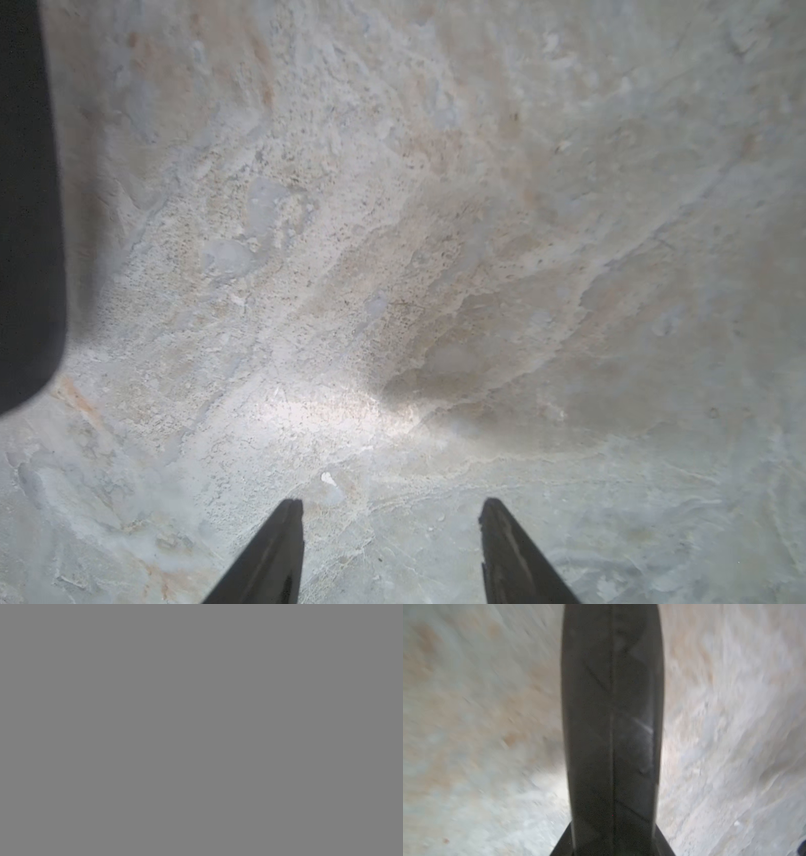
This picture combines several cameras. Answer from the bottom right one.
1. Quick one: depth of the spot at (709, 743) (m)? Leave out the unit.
0.125
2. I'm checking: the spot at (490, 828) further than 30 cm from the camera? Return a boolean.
false
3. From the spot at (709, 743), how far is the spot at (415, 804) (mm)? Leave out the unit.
201
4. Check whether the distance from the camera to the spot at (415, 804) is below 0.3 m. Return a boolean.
true
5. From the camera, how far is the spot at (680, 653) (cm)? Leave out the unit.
10.4
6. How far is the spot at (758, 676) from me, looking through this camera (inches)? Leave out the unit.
4.5
